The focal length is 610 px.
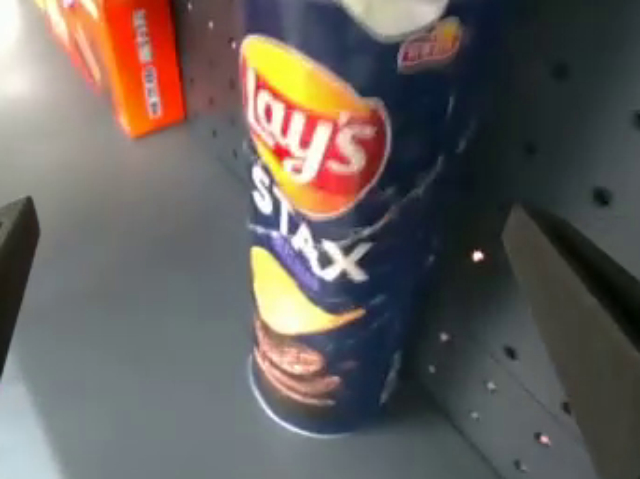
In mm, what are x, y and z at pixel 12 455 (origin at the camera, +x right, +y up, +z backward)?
(-136, -96, -254)

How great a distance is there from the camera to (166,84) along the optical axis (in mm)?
380

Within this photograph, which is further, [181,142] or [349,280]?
[181,142]

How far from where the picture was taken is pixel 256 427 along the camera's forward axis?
272 mm

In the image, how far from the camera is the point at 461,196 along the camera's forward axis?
21.9 cm

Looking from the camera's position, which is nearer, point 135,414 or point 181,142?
point 135,414

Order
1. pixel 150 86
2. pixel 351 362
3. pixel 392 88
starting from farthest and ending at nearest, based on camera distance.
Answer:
pixel 150 86
pixel 351 362
pixel 392 88

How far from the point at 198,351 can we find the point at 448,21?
21.1 cm

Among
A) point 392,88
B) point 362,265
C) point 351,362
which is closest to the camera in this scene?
point 392,88

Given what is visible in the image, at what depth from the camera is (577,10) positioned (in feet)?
0.524

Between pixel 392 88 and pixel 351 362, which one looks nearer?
pixel 392 88

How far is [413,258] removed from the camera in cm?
19.1

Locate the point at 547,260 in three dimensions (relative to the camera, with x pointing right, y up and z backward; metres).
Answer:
(0.039, -0.004, -0.113)

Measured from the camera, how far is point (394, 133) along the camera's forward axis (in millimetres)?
149

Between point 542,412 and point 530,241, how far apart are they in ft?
0.432

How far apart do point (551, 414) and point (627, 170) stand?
0.321ft

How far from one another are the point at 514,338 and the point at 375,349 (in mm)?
48

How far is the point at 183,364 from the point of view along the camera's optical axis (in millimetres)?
290

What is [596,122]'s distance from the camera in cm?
16.7

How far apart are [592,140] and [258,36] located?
0.302ft

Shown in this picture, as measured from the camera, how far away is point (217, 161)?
1.261 feet

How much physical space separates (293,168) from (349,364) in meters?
0.091

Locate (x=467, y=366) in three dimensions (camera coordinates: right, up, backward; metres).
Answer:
(0.057, -0.051, -0.254)
